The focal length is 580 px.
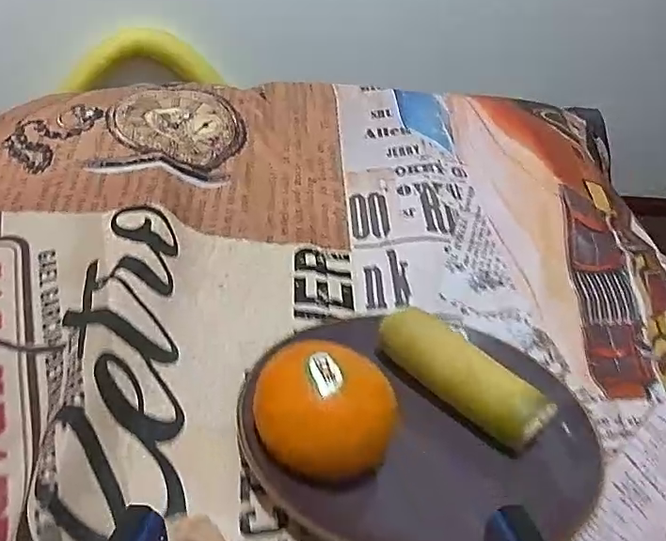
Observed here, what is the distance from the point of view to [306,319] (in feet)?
1.225

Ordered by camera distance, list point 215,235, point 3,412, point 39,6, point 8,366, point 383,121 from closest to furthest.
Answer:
point 3,412 → point 8,366 → point 215,235 → point 383,121 → point 39,6

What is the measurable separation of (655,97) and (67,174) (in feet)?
5.628

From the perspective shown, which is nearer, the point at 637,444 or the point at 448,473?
the point at 448,473

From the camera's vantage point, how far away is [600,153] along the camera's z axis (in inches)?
53.66

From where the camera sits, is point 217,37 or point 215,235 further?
point 217,37

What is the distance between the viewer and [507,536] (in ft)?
0.303

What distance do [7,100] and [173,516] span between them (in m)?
1.192

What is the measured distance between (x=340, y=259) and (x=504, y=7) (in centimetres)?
115.7

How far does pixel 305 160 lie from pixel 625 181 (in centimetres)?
158.5

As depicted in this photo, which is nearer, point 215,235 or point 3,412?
point 3,412

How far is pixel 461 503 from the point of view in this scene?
25.7 cm

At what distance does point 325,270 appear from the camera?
0.414m

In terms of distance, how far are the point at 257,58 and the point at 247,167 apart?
2.790 feet

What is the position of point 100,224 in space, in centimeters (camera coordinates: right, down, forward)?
(-16.5, -3.7, 39.1)

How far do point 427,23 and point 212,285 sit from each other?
3.678ft

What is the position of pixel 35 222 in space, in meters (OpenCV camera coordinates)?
(-0.216, -0.042, 0.385)

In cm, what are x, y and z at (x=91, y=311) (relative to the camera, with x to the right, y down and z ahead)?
(-14.1, 2.1, 31.9)

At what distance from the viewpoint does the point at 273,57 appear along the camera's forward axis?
1.242 m

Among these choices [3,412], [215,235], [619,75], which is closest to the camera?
[3,412]

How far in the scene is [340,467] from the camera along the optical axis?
241 mm

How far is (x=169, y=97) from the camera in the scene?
1.762ft

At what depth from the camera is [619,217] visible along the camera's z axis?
1.755ft
